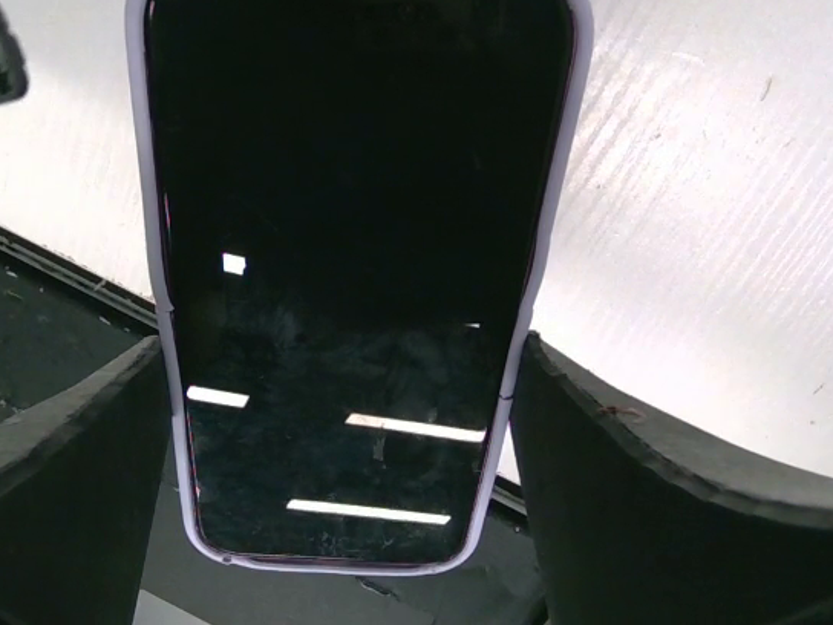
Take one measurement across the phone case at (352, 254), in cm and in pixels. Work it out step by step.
Actual size ≈ 8.0 cm
Edges: (147, 244), (544, 265)
Size in the image = sqrt((544 - 147)^2 + (265 - 244)^2) = 398 px
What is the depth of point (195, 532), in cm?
16.5
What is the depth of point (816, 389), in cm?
23.9
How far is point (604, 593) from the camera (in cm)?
9.2
